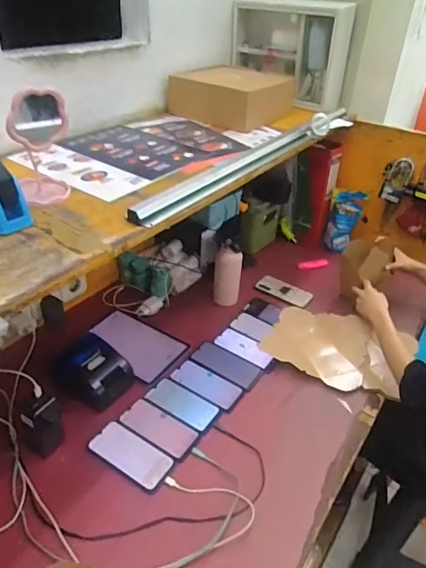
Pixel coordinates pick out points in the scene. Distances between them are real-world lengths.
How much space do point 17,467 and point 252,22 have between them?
1360mm

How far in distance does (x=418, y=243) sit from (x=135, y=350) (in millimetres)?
963

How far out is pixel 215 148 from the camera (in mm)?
1040

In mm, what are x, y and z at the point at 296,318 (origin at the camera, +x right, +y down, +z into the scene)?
(230, 94, 1212)

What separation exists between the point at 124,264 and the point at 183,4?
757mm

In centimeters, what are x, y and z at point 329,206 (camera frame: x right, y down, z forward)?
(39.7, -26.3, 149.5)

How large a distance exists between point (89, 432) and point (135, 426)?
0.090 m

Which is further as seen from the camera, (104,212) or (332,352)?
(332,352)

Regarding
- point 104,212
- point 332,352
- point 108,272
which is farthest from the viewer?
point 108,272

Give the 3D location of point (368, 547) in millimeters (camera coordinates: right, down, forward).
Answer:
(482, 816, 1356)

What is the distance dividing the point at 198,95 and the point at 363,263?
655mm

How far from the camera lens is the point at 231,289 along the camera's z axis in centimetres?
123.7

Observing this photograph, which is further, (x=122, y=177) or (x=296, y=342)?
(x=296, y=342)

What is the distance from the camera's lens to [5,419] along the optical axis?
0.850 meters

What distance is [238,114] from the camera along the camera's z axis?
1177 mm

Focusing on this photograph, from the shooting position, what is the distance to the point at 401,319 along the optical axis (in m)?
1.240

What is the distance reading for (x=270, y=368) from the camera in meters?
1.057

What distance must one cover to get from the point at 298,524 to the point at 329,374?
36.3cm

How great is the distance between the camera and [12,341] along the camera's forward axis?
980mm

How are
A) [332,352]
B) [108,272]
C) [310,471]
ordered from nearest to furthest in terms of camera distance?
[310,471], [332,352], [108,272]

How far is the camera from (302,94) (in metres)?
1.400

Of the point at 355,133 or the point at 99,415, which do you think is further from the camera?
the point at 355,133

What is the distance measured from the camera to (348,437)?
912 mm
